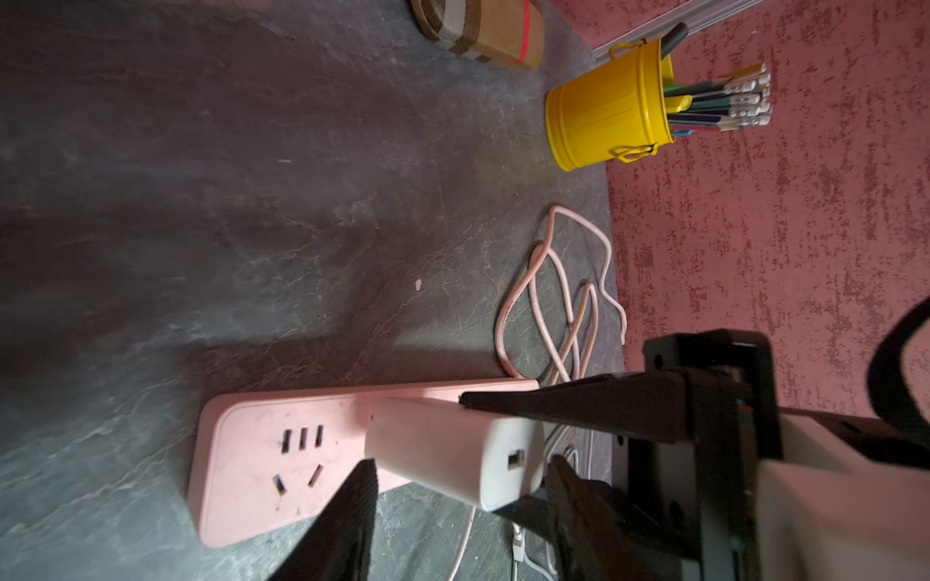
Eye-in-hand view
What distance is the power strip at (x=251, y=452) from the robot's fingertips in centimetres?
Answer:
approximately 8 centimetres
